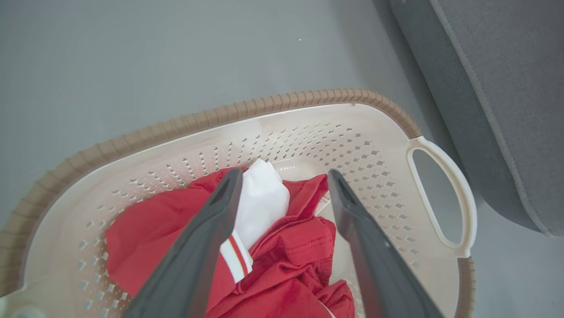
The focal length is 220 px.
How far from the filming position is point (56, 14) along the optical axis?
229 mm

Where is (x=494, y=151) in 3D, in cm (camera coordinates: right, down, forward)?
(31.3, -2.7, 30.1)

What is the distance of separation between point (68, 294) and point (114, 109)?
0.652 feet

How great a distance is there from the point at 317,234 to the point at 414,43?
38.1 centimetres

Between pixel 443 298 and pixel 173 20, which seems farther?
pixel 173 20

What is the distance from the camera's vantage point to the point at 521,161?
0.907ft

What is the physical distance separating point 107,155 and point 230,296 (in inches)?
5.00

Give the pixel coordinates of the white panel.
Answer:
(262, 202)

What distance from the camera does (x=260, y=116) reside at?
0.556 ft

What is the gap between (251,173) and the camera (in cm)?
23.1

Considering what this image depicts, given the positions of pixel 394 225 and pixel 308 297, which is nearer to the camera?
pixel 308 297

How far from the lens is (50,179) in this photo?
10.5 cm

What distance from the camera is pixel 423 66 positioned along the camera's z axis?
0.365 meters

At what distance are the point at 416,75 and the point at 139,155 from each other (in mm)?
531

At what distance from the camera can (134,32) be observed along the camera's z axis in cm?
26.1

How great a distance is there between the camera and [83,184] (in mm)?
125

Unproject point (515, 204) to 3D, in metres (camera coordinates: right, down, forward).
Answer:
(0.343, 0.051, 0.296)

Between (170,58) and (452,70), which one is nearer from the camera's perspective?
(170,58)
